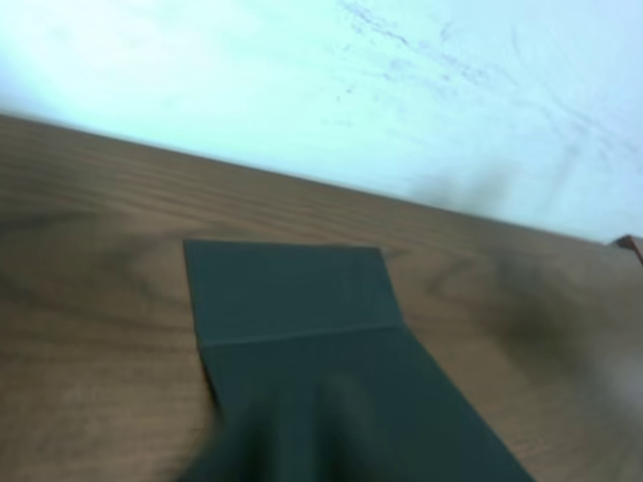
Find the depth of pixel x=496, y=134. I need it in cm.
49.6
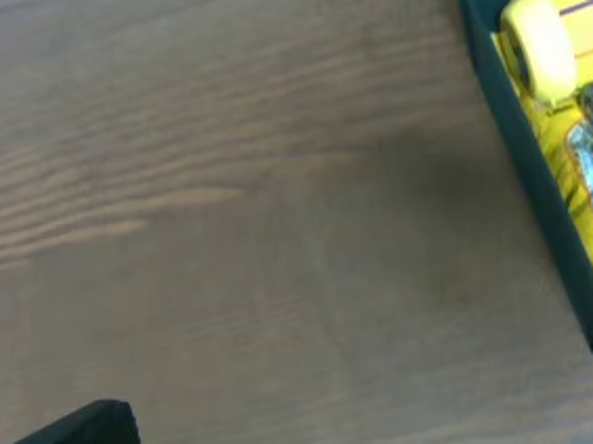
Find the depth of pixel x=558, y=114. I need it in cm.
33.0
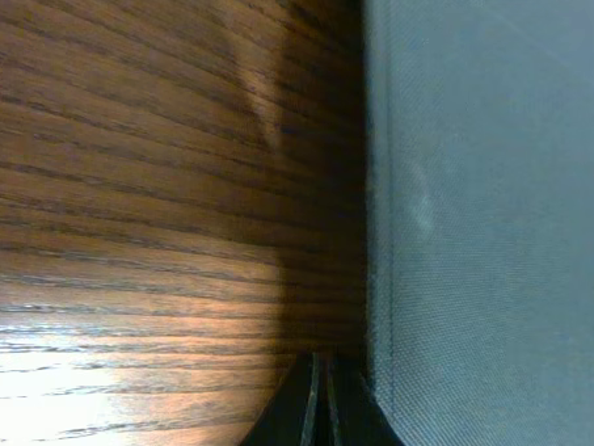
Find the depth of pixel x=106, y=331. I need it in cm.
10.4
